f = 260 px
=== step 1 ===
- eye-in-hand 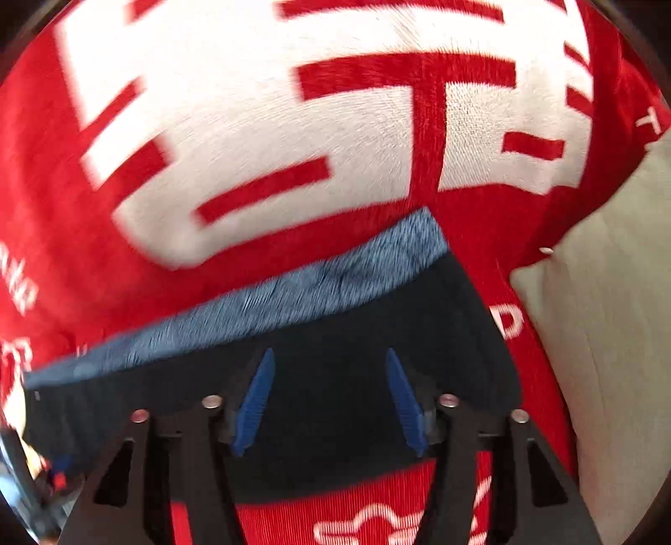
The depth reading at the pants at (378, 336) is 18.9 cm.
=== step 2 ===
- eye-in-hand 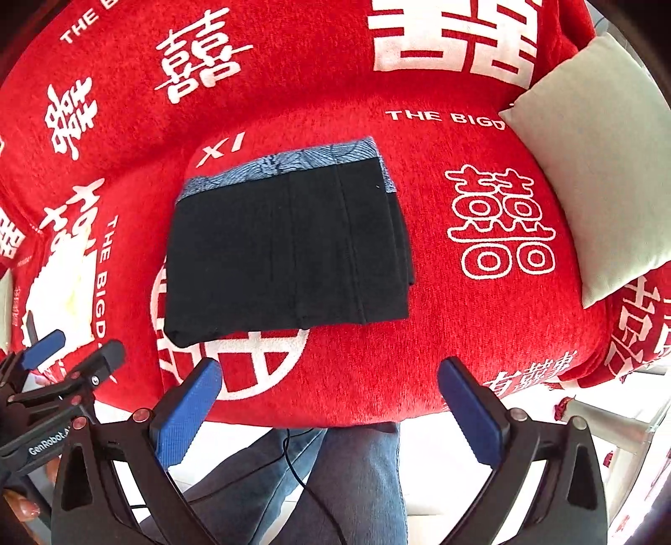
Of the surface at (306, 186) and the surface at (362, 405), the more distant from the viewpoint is the surface at (362, 405).
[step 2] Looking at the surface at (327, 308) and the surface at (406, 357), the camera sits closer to the surface at (327, 308).
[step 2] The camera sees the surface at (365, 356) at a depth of 28.3 cm.
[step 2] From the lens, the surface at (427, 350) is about 27.7 cm away.
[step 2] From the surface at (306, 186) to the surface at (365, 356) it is 19.6 cm.
